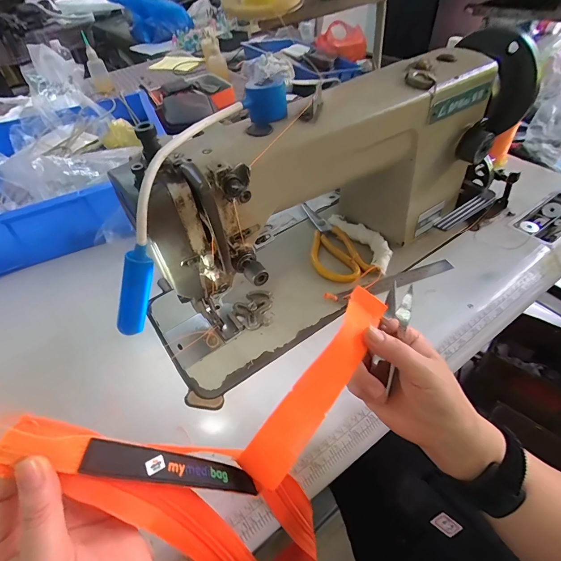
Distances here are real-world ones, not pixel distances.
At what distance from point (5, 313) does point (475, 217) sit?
76.3 cm

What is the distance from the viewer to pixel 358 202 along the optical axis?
52.1cm

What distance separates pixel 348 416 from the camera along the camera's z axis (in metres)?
0.352

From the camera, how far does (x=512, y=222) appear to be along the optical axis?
53.0 cm

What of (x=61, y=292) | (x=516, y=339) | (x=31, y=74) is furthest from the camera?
(x=516, y=339)

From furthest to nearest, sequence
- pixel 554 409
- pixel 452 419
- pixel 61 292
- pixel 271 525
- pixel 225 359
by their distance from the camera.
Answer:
pixel 554 409, pixel 61 292, pixel 225 359, pixel 271 525, pixel 452 419

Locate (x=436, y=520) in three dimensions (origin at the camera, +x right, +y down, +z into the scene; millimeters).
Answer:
(130, 201, 288)

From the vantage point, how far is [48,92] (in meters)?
1.003

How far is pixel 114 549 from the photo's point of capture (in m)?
0.196

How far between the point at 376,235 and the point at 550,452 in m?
0.715

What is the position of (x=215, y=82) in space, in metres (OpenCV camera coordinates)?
(-0.212, -0.649, 1.125)

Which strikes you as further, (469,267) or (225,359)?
(469,267)

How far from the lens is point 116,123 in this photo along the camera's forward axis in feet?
2.497

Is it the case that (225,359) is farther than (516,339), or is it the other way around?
(516,339)

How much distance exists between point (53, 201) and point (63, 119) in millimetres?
560

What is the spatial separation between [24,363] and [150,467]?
19.59 inches

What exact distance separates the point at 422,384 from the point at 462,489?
0.363 ft

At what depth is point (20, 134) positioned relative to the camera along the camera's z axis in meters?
0.879

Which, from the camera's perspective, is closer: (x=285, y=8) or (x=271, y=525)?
(x=271, y=525)

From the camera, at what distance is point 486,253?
48.0cm

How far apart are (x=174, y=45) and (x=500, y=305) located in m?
2.182

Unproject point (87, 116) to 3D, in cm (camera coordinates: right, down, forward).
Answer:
(-50.5, -42.9, 90.1)

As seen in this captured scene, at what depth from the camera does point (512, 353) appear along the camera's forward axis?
3.469 feet
